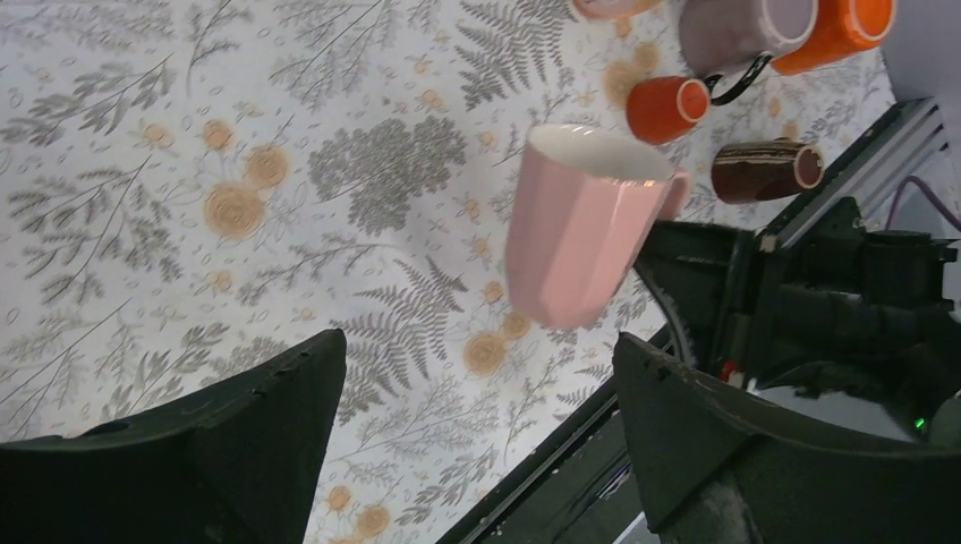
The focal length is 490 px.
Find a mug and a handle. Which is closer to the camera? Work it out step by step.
Mug: pixel (602, 184), depth ≈ 23.5 cm
Handle: pixel (765, 57), depth ≈ 44.3 cm
Depths: 23.5 < 44.3
Answer: mug
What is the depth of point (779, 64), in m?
0.537
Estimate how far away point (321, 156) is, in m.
0.378
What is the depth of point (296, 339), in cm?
38.5
